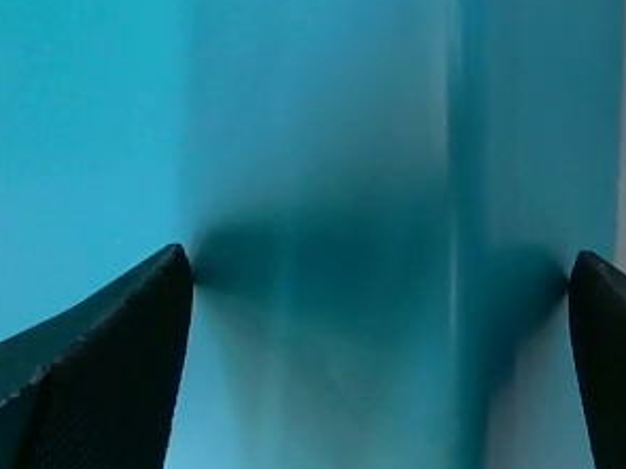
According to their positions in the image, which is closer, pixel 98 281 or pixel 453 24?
pixel 453 24

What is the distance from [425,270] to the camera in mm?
118

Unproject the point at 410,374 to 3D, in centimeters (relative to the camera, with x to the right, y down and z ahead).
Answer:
(1.5, 2.1, 12.4)

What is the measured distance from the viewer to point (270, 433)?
0.15m

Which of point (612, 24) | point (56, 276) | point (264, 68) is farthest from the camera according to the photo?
point (56, 276)

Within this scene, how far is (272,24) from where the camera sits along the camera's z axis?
0.12 metres

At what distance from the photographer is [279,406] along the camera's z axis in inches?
5.64

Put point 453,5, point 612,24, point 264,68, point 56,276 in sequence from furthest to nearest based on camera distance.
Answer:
1. point 56,276
2. point 612,24
3. point 264,68
4. point 453,5

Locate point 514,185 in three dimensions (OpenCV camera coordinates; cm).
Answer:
(3.0, -0.7, 12.0)

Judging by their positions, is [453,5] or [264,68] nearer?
[453,5]

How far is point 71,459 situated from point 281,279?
46 millimetres

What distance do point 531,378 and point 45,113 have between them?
104mm

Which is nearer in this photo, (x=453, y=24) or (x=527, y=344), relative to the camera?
(x=453, y=24)

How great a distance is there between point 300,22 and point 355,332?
0.05 meters

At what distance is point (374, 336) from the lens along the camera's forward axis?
0.417ft

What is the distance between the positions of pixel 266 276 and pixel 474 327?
3.7cm

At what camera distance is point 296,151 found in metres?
0.13

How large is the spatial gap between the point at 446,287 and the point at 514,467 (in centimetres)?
3.5

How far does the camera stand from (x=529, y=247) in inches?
4.98

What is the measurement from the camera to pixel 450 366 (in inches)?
4.71

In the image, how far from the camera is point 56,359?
9.9 centimetres

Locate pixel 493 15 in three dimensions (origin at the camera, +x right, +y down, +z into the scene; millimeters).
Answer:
(24, -29, 108)

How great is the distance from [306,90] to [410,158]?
2.0 cm
